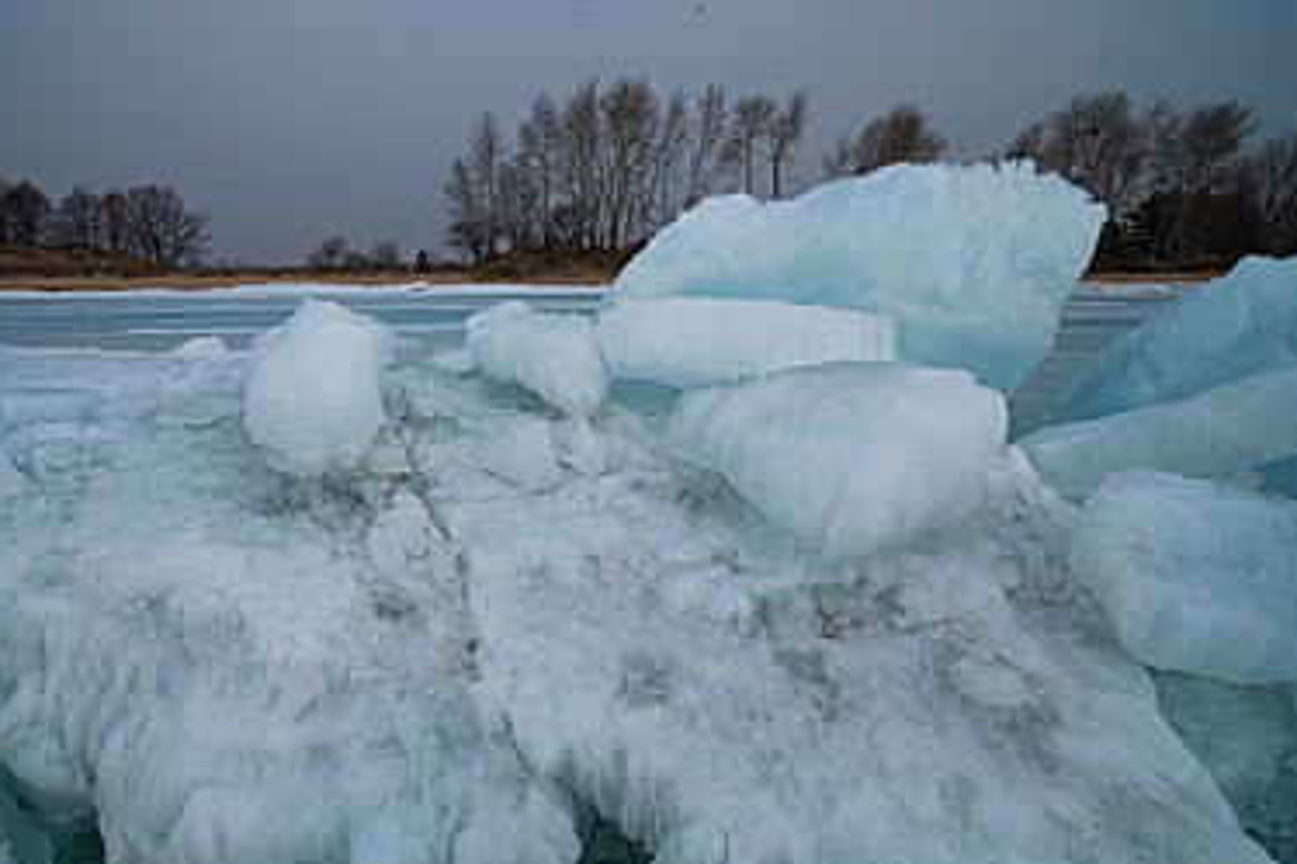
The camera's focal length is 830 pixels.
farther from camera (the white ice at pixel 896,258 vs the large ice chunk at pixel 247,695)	the white ice
